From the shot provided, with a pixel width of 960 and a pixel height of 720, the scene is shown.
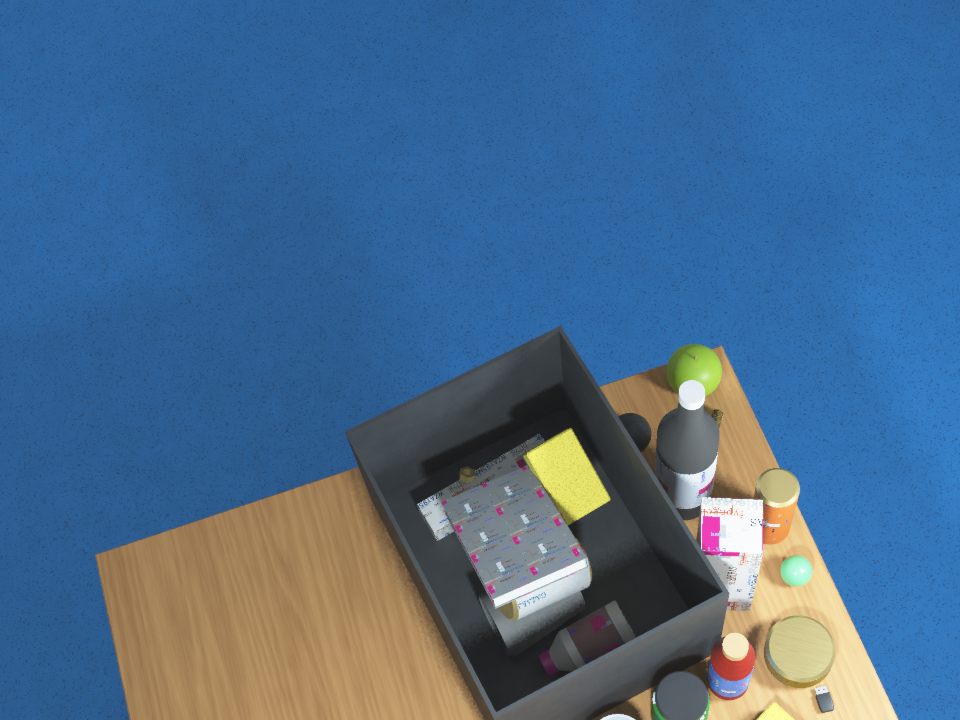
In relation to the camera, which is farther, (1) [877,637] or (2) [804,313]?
(2) [804,313]

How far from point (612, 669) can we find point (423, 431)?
0.400 meters

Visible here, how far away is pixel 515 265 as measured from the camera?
10.466 ft

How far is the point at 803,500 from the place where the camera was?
2879 mm

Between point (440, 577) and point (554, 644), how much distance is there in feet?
0.617

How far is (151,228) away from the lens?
332.0 cm

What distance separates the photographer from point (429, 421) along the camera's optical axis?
73.91 inches

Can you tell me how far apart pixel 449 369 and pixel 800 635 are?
4.523 feet

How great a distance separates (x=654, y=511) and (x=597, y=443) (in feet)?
0.540

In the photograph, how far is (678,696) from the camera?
172.2 centimetres

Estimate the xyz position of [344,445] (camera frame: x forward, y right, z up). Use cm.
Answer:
(302.2, -27.7, -17.5)

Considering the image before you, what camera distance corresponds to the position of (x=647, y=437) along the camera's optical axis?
6.436 ft

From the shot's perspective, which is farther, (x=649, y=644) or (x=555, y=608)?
(x=555, y=608)

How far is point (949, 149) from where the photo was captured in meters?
3.234

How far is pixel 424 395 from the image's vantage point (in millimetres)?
1819

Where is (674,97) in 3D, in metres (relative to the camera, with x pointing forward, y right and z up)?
(3.365, 0.444, 0.599)

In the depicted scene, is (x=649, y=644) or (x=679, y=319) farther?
(x=679, y=319)
